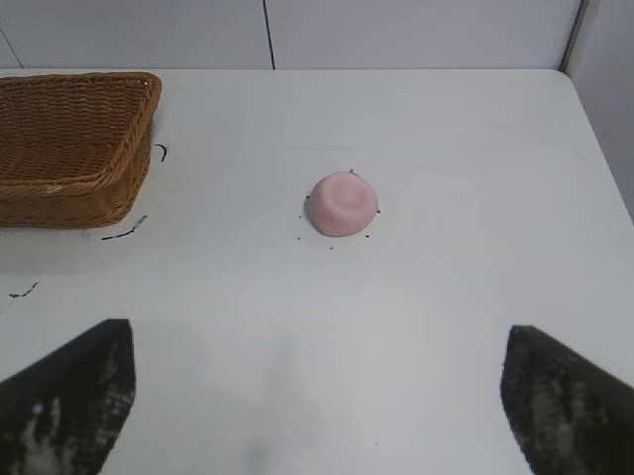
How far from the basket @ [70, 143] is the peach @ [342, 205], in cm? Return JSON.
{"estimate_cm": 34.4}
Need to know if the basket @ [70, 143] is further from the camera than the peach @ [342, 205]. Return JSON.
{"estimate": true}
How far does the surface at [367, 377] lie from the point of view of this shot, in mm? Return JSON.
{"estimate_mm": 384}
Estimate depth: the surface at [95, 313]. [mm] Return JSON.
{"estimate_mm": 437}
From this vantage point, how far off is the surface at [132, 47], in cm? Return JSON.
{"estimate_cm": 70.7}
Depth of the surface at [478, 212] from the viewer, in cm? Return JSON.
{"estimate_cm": 49.9}
